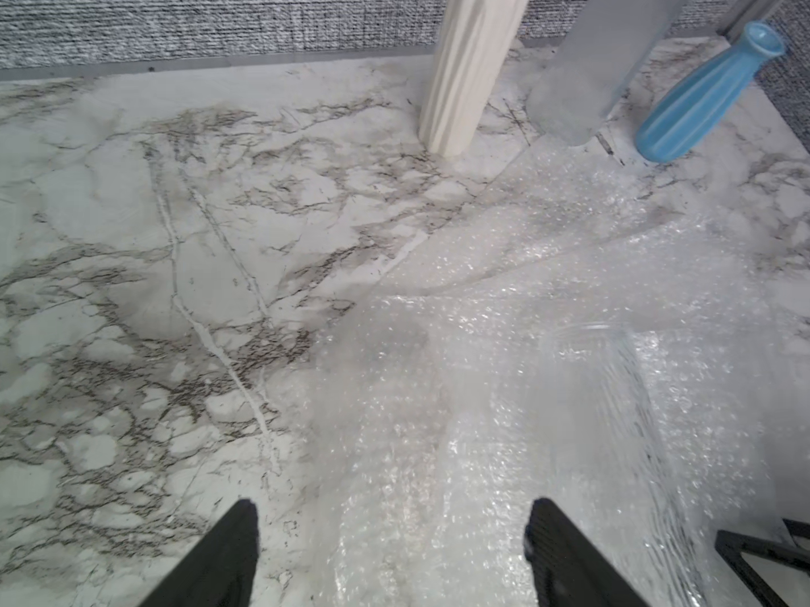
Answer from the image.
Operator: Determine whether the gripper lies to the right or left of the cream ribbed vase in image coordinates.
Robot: left
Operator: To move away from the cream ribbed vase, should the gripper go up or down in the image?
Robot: down
